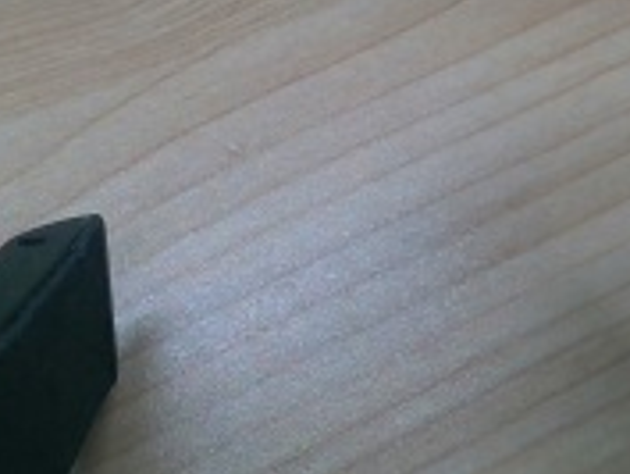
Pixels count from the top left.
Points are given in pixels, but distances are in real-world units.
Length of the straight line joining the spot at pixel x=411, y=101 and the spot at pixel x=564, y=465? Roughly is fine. Approx. 0.06 meters
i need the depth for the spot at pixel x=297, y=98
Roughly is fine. Approx. 0.13 meters
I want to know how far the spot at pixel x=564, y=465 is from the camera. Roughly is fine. Approx. 0.10 meters
